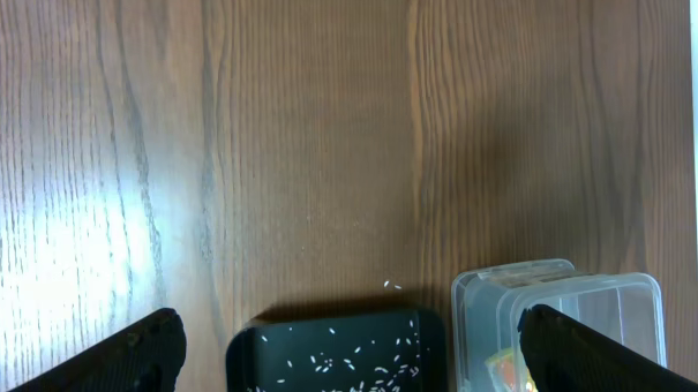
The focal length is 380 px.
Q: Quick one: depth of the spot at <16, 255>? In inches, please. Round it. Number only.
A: 12
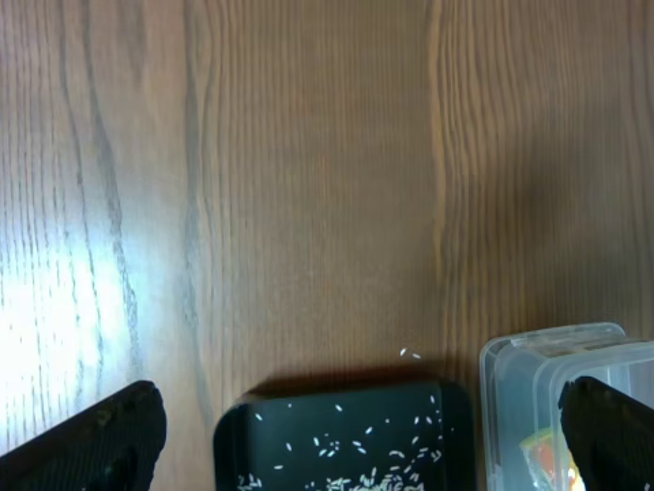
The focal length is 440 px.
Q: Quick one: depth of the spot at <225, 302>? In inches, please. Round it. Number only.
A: 14
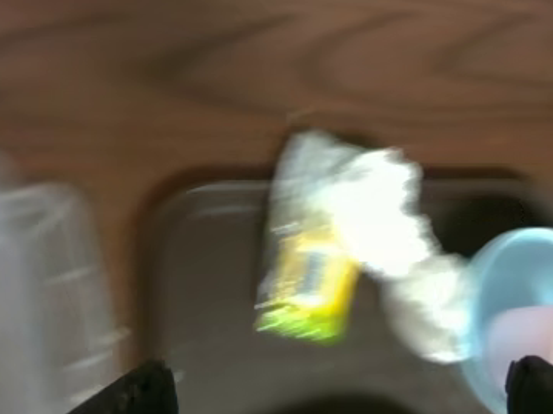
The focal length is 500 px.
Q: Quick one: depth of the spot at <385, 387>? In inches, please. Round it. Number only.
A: 12
